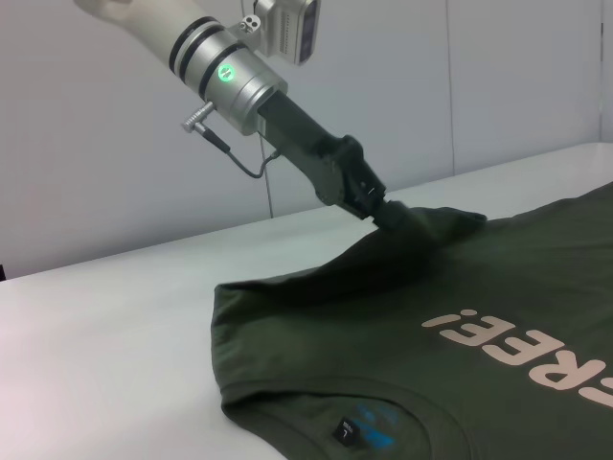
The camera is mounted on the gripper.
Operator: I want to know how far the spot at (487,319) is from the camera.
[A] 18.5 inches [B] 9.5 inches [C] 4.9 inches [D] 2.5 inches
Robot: [A]
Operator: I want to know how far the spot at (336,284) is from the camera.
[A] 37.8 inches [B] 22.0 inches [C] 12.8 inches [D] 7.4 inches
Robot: [B]
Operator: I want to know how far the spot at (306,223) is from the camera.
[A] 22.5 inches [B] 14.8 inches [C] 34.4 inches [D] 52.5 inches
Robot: [C]
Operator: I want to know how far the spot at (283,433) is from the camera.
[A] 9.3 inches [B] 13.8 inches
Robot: [B]
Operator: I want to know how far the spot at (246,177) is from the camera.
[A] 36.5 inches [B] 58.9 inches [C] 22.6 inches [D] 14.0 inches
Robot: [A]
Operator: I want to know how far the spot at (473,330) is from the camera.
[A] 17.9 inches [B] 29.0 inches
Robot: [A]
